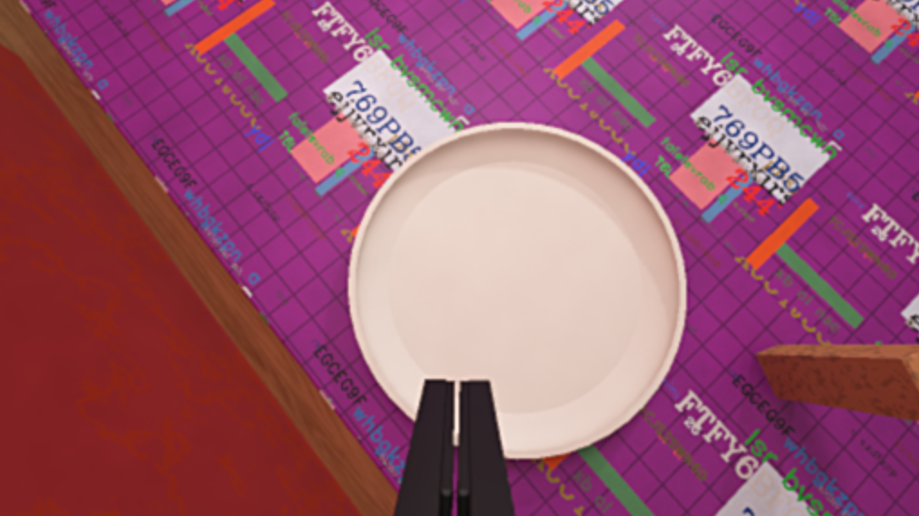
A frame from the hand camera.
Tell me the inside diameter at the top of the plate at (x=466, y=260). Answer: around 16.3 centimeters
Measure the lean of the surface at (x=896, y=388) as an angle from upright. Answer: around 0°
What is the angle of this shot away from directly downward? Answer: around 11°
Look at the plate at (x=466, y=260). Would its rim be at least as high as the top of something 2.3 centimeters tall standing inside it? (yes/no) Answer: no
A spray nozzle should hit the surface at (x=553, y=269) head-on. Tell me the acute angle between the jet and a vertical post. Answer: around 0°
